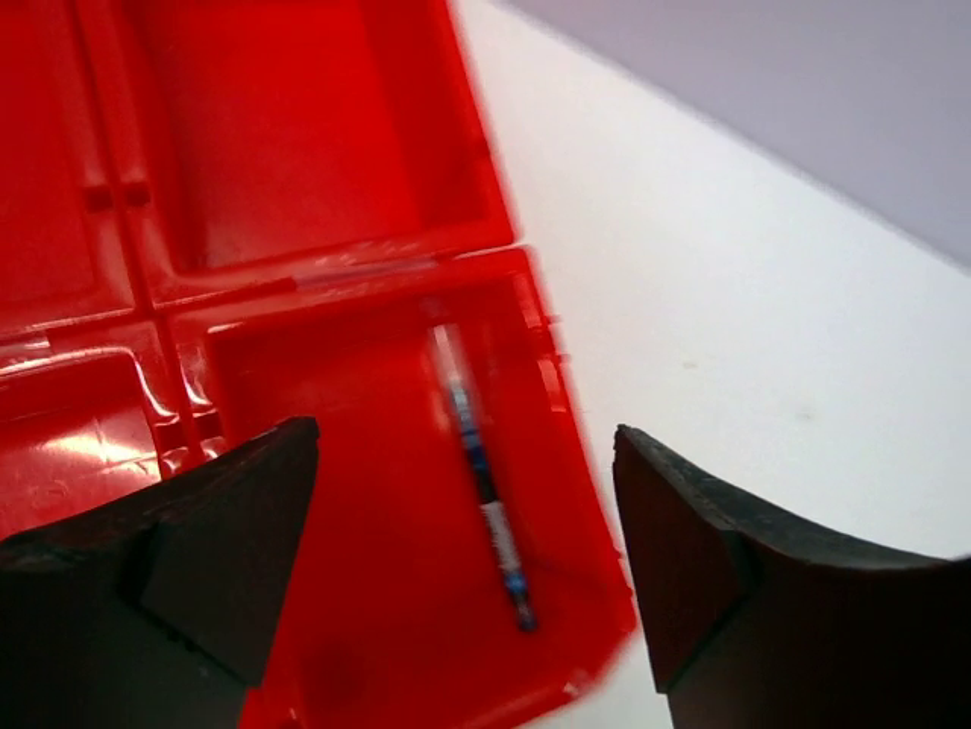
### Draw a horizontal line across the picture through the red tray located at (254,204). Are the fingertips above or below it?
Below

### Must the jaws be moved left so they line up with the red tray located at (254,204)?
Yes

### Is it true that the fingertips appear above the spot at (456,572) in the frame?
Yes

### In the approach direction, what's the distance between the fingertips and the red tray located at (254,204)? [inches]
5.3 in

